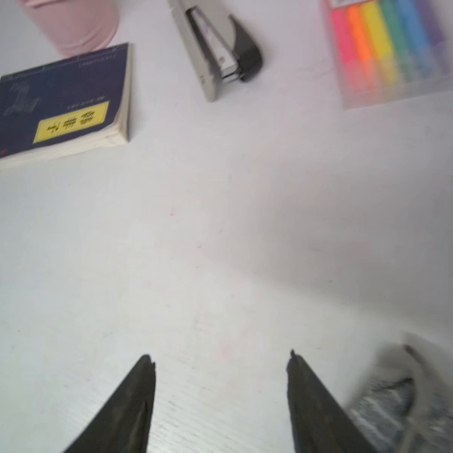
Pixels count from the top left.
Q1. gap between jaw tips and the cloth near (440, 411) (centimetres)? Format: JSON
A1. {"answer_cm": 16.9}

